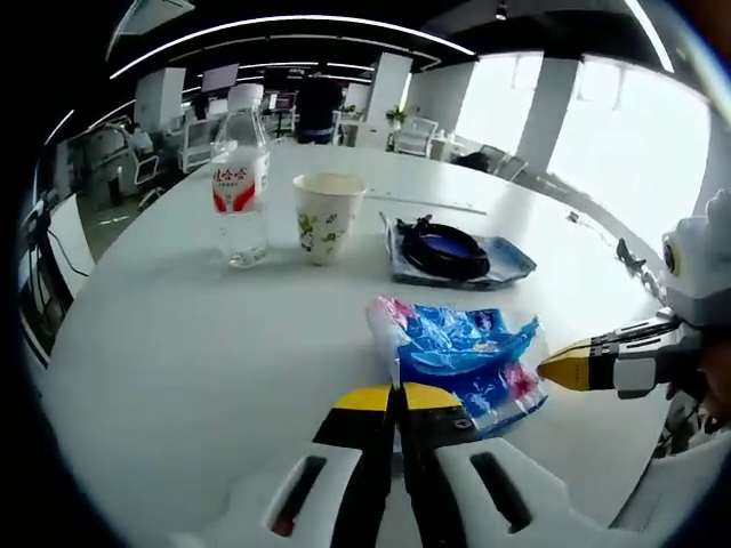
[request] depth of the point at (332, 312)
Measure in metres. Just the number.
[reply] 0.20
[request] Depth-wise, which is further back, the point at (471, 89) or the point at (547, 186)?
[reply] point at (471, 89)
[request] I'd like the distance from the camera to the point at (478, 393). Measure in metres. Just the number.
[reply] 0.13
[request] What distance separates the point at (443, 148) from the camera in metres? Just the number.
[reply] 2.82
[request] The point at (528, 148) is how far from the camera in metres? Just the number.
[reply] 2.33
